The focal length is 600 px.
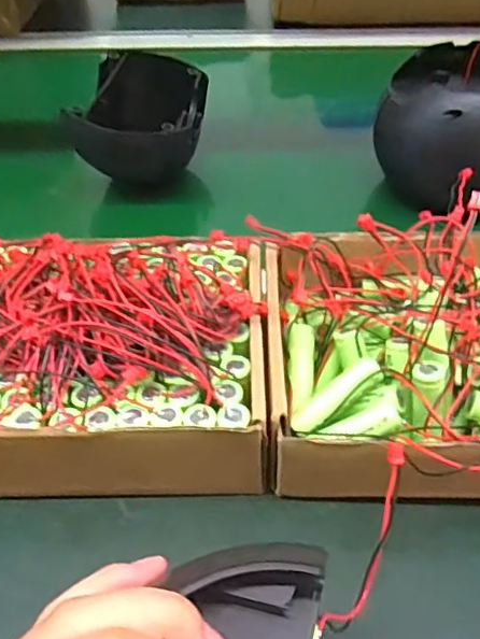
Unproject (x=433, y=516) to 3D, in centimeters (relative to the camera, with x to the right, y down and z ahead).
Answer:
(9.0, 9.3, 27.8)

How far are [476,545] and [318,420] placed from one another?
9.1 cm

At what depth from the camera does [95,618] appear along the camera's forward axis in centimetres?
14.2

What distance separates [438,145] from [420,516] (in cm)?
26.3

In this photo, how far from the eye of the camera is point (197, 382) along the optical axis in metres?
0.26

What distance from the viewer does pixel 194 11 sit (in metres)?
0.86

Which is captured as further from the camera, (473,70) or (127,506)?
(473,70)

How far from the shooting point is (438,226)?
1.118 feet

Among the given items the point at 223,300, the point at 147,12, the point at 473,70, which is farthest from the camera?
the point at 147,12

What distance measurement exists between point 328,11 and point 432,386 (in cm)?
60.5

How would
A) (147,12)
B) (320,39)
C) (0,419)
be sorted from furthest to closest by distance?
(147,12)
(320,39)
(0,419)

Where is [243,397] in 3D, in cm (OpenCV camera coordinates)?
(0.2, 3.4, 26.2)

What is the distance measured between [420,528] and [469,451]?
58 mm

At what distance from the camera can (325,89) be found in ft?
2.63

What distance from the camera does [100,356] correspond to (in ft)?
0.87

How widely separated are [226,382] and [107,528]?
8.7 centimetres

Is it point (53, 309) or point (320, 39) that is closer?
point (53, 309)

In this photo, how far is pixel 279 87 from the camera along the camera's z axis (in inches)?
31.47

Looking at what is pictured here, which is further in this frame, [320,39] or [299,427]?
[320,39]

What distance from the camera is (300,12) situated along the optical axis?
0.73m

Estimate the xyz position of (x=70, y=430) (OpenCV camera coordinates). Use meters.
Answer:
(-0.071, 0.047, 0.251)

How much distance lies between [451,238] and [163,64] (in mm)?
319

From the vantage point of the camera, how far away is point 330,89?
802 millimetres
